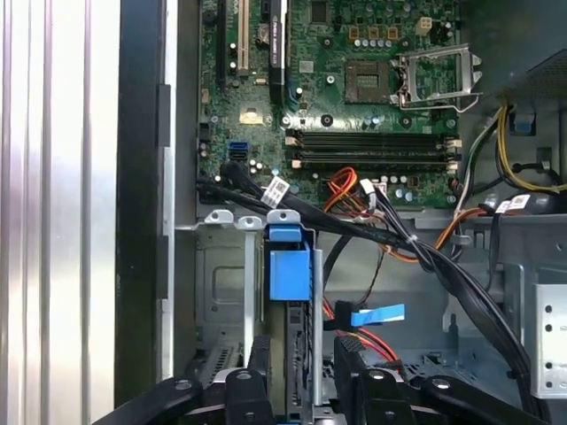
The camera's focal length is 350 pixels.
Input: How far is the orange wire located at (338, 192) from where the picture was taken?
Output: Maybe 0.261 m.
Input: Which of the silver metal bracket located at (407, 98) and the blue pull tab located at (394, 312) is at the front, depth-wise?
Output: The blue pull tab is closer.
